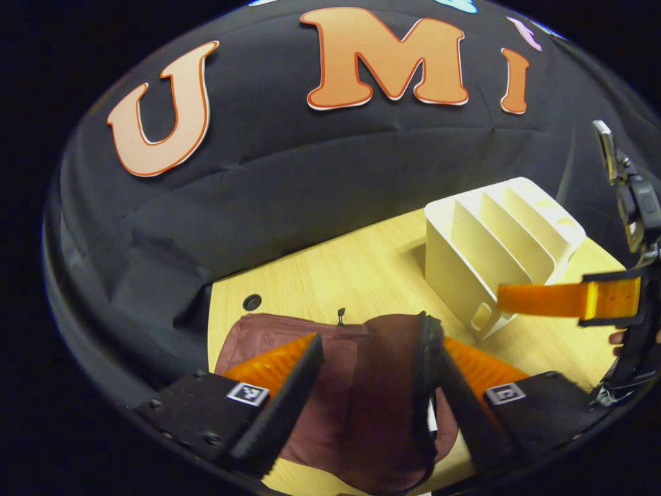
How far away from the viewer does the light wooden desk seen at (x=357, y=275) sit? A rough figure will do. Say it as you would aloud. Fifty-three centimetres
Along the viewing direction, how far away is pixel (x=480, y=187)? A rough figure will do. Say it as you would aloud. Sixty-two centimetres
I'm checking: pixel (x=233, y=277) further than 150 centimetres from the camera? No
